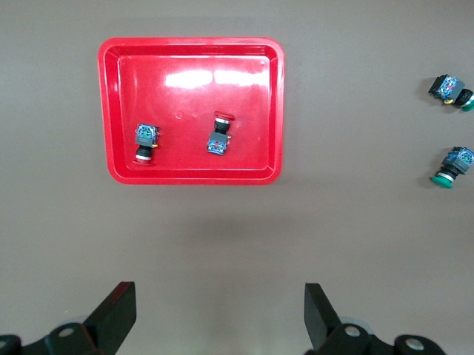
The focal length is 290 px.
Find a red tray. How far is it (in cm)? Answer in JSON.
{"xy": [167, 83], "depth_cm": 54.1}
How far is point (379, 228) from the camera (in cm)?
59.8
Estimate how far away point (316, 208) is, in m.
0.59
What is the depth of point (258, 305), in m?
0.64
